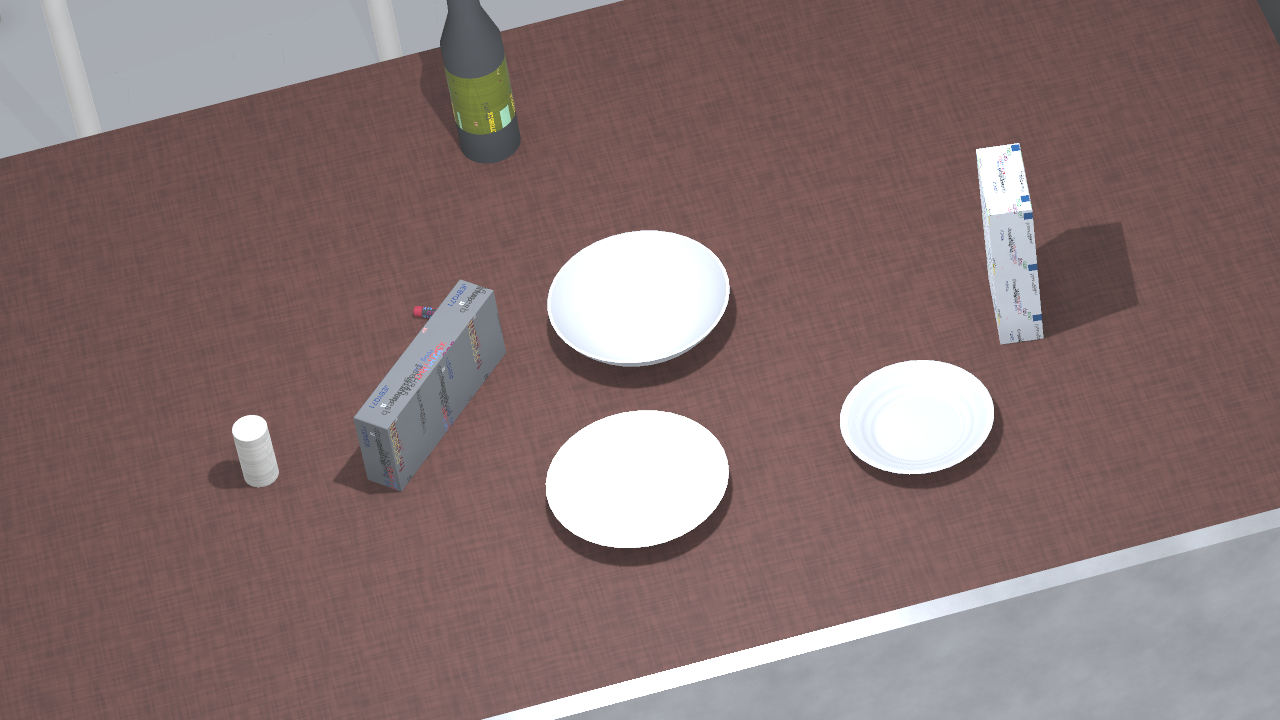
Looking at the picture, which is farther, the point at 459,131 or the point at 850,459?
the point at 459,131

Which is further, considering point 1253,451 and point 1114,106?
point 1114,106

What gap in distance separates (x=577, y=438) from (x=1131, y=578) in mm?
619

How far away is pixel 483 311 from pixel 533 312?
0.11 metres

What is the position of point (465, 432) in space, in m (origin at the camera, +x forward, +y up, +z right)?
(4.640, -0.068, -0.163)

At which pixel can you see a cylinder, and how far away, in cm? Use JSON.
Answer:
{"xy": [255, 451], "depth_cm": 458.8}

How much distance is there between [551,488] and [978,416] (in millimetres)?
396

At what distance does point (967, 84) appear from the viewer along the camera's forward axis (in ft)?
16.01

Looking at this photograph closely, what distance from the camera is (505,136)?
486.7 centimetres

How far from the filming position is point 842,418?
456.8 centimetres

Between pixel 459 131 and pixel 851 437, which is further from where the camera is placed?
pixel 459 131

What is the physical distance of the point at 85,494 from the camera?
4644 millimetres

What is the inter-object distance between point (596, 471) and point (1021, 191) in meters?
0.47

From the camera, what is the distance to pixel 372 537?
4564mm

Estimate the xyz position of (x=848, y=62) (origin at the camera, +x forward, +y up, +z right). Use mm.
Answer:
(4922, 294, 206)

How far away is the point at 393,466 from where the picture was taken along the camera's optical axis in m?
4.57

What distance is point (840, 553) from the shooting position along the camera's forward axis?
176.48 inches

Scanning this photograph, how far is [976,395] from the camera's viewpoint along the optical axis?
15.005ft
